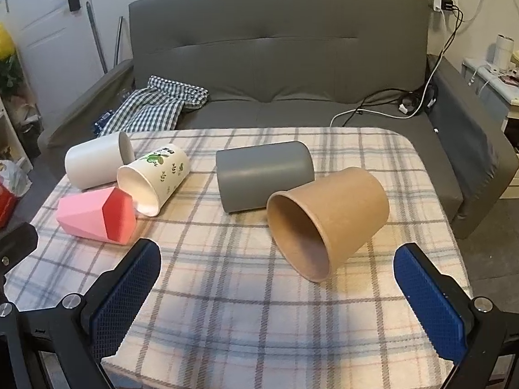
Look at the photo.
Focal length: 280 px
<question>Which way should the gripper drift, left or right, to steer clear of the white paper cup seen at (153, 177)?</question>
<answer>Right</answer>
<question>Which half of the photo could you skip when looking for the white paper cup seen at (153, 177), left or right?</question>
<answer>Right</answer>
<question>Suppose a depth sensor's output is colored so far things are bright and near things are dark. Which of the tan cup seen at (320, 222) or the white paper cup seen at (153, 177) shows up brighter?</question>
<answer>The white paper cup</answer>
